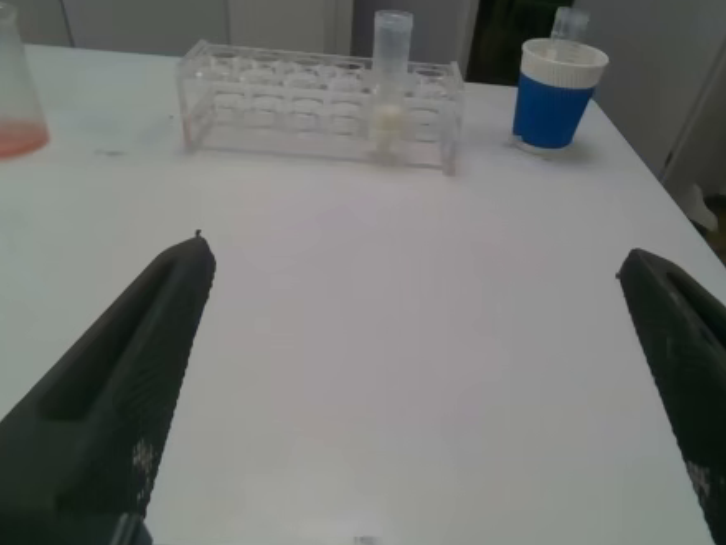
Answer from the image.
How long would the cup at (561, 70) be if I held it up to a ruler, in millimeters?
Somewhere around 96 mm.
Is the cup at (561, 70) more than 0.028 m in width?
Yes
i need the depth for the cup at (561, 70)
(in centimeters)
Its depth is about 46.1 cm.
